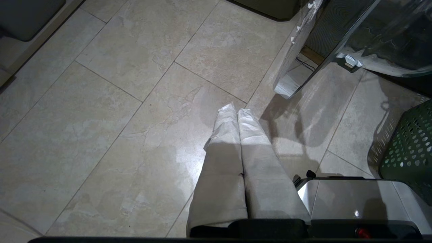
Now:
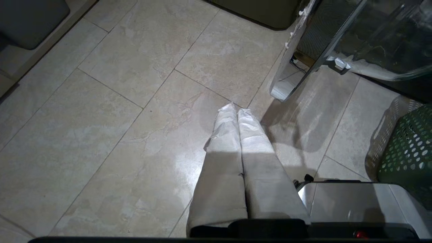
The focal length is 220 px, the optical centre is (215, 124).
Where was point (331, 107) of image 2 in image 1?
[334, 101]
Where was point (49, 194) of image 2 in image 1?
[49, 189]
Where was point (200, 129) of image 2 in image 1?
[201, 123]
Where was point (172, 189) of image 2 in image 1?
[172, 183]
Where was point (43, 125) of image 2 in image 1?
[41, 119]
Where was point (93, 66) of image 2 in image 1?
[91, 59]
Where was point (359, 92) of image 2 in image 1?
[364, 86]
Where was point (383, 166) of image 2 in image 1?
[386, 161]
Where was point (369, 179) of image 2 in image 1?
[371, 175]
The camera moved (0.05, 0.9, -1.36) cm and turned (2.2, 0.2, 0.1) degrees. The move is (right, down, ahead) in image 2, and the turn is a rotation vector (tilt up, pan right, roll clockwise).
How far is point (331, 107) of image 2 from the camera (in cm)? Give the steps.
Match in image 1: (334, 101)
Lens distortion: small
Corrected for the turn = (334, 101) rotated by (-2.2, -0.2, -0.1) degrees = (333, 109)
Disparity in x = 333 − 331 = 2 px, too small to triangulate
Depth ≈ 86.8 cm
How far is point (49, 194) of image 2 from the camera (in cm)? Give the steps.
Match in image 1: (49, 189)
Lens distortion: small
Corrected for the turn = (49, 189) rotated by (-2.2, -0.2, -0.1) degrees = (46, 199)
Disparity in y = 199 − 194 = 5 px, too small to triangulate
Depth ≈ 75.5 cm
